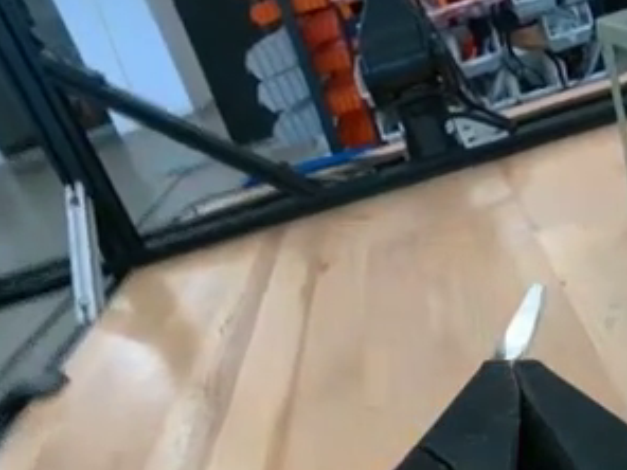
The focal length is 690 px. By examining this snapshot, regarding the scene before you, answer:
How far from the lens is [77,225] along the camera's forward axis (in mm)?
761

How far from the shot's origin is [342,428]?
39.2 centimetres

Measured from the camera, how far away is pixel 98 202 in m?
0.79

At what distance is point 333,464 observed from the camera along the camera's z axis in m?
0.36

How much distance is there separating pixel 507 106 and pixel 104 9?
184.32 inches

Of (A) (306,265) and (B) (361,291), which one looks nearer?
(B) (361,291)

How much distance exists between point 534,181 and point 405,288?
197 mm

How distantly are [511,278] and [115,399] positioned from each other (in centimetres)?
30.8

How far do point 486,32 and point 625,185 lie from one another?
1969 millimetres

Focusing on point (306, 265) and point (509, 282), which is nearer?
point (509, 282)

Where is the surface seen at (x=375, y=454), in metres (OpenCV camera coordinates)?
(0.034, 0.117, 0.359)

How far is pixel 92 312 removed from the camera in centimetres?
71.9

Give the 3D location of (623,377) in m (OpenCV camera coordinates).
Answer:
(0.163, 0.075, 0.334)

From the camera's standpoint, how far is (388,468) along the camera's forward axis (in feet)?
1.13

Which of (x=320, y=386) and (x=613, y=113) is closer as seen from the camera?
(x=320, y=386)

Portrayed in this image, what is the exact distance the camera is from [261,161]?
76.1 cm

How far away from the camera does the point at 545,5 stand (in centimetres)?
221.9

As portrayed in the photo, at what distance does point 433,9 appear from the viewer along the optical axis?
2.33m

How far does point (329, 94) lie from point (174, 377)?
2.54 m

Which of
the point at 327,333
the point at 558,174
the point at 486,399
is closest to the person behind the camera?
the point at 486,399

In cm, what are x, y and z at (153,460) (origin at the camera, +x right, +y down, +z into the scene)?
(-9.6, 14.0, 43.8)

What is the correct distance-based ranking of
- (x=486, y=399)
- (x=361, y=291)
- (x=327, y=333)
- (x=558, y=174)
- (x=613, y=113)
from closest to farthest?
(x=486, y=399), (x=327, y=333), (x=361, y=291), (x=558, y=174), (x=613, y=113)

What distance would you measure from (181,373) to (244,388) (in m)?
0.08
